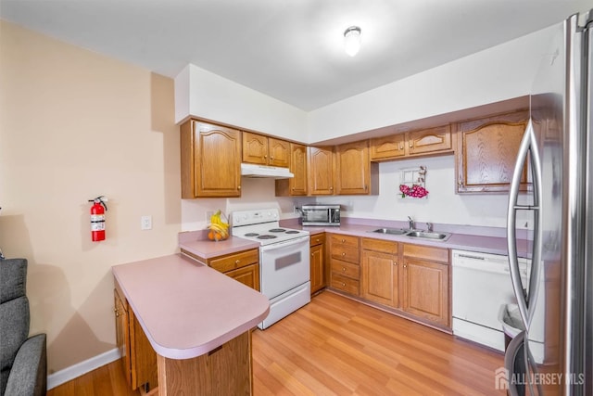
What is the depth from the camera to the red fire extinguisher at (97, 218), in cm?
167.8
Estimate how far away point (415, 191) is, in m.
2.678
